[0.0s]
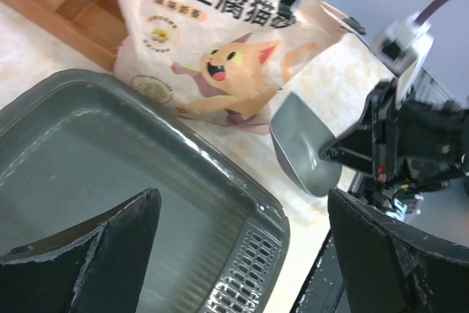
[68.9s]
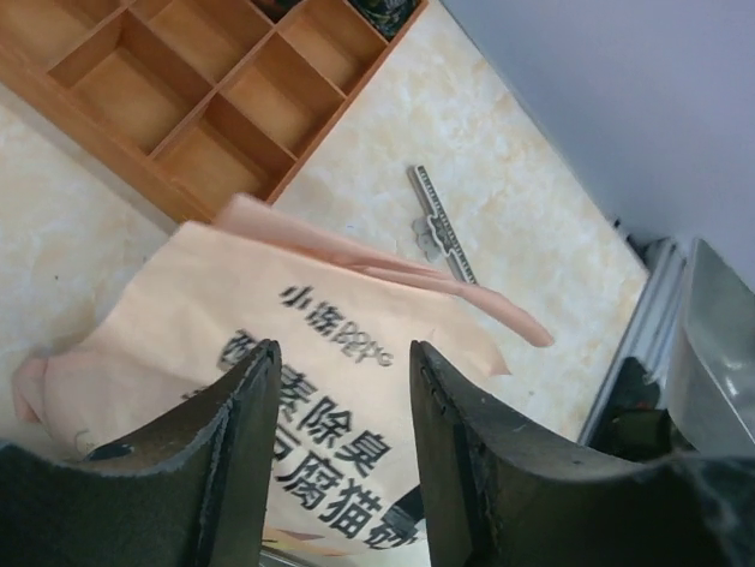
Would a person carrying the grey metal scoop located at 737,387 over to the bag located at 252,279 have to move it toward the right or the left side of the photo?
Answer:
left
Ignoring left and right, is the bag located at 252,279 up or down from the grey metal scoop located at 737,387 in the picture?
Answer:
up
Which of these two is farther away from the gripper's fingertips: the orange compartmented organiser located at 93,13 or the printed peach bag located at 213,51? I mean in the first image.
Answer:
the orange compartmented organiser
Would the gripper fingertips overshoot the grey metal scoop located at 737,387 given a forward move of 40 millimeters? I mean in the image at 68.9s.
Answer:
no
